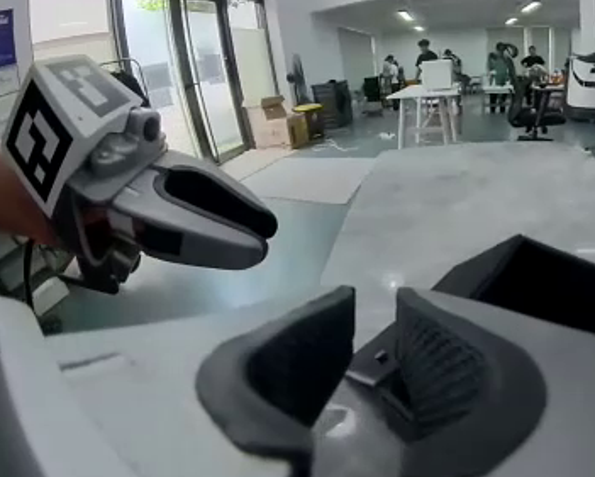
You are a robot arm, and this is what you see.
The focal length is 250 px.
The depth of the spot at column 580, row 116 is 198 cm.
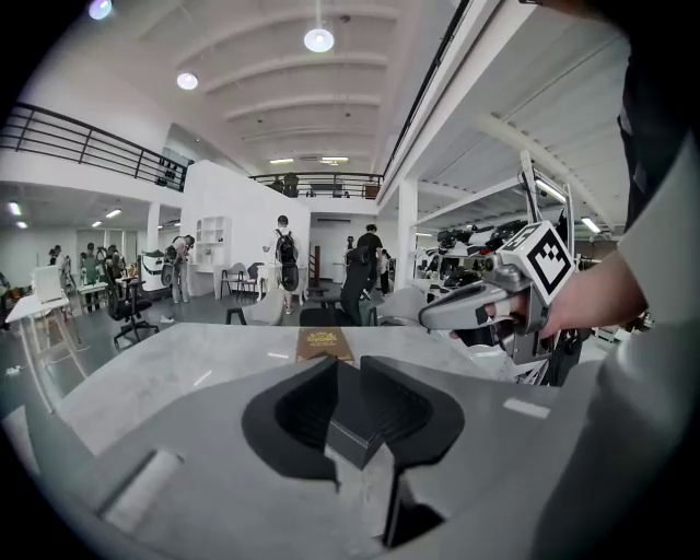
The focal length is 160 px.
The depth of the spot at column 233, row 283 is 365 cm.
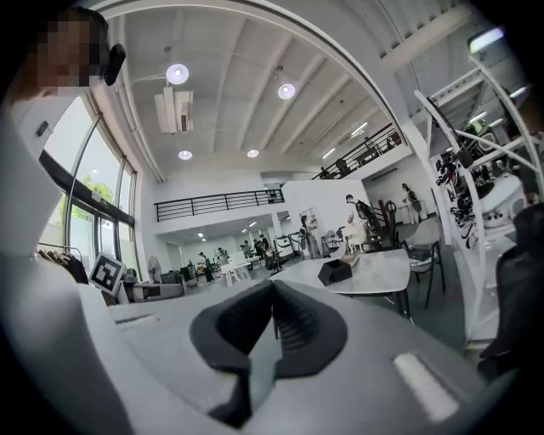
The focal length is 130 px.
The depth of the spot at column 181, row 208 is 484 cm.
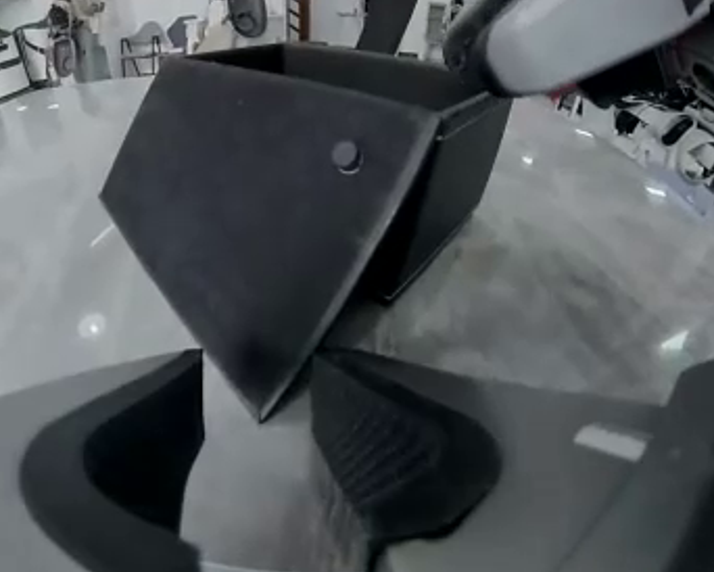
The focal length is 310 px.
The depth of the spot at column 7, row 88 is 171 cm.
